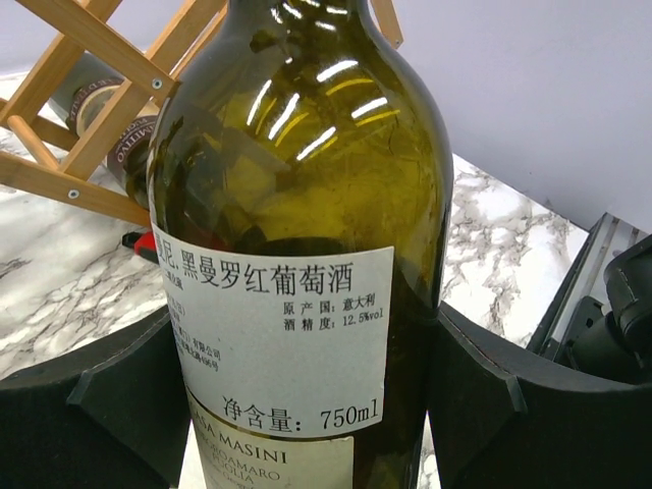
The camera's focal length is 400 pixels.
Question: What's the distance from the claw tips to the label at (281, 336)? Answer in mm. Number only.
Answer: 66

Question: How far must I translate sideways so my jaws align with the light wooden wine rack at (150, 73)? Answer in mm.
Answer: left 121

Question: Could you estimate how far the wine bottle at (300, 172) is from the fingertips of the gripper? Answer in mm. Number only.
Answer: 82

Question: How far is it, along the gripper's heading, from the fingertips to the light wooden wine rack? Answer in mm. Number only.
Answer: 197

